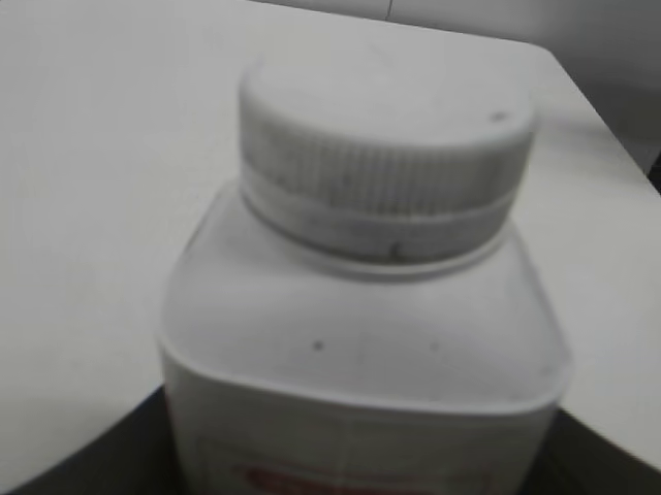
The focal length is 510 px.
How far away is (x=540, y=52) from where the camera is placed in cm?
60.6

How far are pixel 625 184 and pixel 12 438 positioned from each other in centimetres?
37.6

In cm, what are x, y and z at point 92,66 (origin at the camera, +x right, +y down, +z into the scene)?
(-19.1, -13.2, 41.2)

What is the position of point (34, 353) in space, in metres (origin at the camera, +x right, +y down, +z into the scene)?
(-0.108, 0.045, 0.187)

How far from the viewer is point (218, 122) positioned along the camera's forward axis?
361mm

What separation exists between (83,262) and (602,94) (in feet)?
2.226

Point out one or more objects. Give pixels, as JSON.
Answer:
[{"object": "bottle", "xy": [360, 350]}, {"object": "cap", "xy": [387, 156]}]

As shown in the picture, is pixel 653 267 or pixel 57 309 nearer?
pixel 57 309

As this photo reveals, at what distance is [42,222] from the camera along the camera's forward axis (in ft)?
0.821

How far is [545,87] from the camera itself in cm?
50.7

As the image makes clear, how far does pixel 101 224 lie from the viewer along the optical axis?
0.256 m

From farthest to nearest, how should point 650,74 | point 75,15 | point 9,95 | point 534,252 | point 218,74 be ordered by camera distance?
point 650,74 > point 75,15 > point 218,74 > point 9,95 > point 534,252

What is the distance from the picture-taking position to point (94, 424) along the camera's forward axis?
0.171 m

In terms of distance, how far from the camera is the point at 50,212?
10.11 inches

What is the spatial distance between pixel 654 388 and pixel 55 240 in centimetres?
27.2

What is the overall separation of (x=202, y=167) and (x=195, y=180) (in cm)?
1.6

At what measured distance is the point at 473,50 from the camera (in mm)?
575

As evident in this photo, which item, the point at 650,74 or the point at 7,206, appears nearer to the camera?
the point at 7,206
